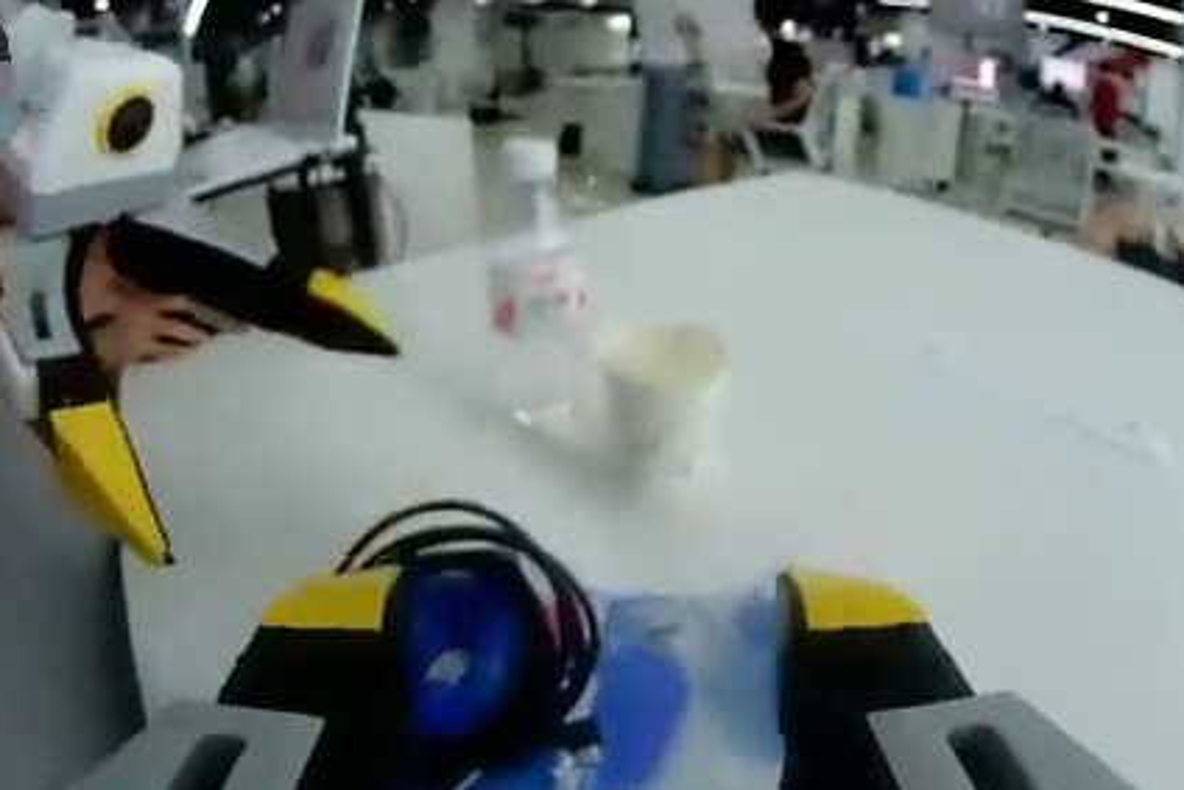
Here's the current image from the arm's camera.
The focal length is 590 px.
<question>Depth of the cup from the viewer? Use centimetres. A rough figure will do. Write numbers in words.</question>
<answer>Thirty centimetres.</answer>
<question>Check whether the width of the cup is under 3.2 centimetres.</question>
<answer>No.</answer>
